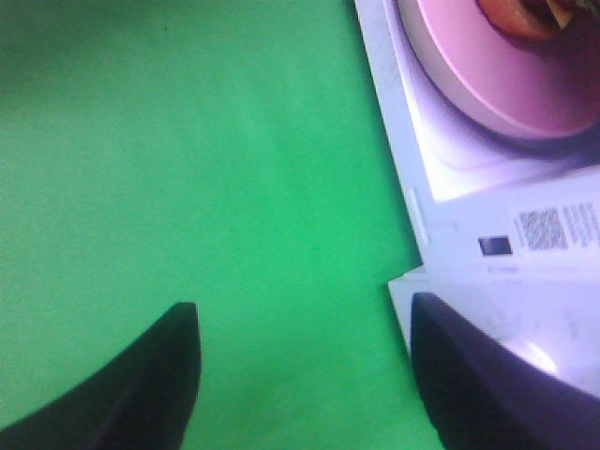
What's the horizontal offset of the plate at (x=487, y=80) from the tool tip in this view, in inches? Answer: 5.2 in right to line up with the plate at (x=487, y=80).
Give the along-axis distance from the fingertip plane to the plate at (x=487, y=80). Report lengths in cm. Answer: The plate at (x=487, y=80) is 22.4 cm ahead.
